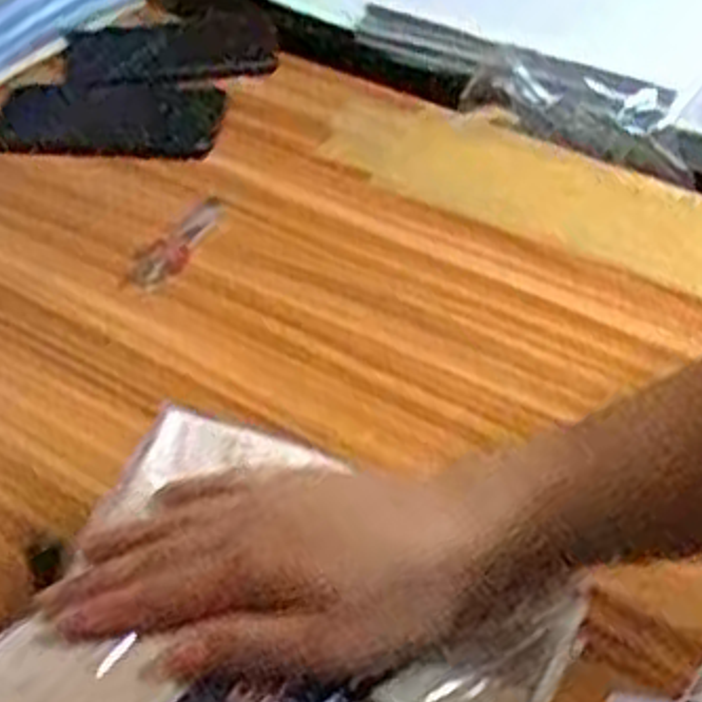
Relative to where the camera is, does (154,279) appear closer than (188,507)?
No

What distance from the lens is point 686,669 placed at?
1.987ft

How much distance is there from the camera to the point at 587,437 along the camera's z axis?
0.52m

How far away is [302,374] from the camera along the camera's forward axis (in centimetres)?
76.9

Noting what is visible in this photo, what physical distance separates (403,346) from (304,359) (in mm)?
63

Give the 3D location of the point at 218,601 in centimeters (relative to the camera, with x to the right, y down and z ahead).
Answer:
(-5.3, 10.1, 50.7)

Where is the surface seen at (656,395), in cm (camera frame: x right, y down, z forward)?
(12.1, 1.8, 52.2)

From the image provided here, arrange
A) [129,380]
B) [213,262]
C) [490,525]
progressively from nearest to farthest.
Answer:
1. [490,525]
2. [129,380]
3. [213,262]

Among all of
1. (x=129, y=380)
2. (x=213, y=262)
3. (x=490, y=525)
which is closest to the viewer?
(x=490, y=525)

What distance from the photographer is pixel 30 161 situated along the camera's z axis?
0.94 meters

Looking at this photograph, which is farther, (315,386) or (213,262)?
(213,262)

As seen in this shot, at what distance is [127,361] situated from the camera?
767 millimetres

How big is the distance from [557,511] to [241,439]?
0.17m

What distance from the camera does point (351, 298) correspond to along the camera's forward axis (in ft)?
2.71

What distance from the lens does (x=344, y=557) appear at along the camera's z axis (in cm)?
50.8

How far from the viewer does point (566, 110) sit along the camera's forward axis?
92.9cm

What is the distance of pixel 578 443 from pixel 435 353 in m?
0.27

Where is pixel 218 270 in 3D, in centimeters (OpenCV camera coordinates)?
(-8.8, -5.3, 83.8)

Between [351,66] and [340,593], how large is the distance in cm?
58.8

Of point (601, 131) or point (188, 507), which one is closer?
point (188, 507)

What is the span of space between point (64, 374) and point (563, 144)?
1.288ft

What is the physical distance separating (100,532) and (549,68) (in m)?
0.54

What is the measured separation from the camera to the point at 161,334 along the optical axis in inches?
31.03
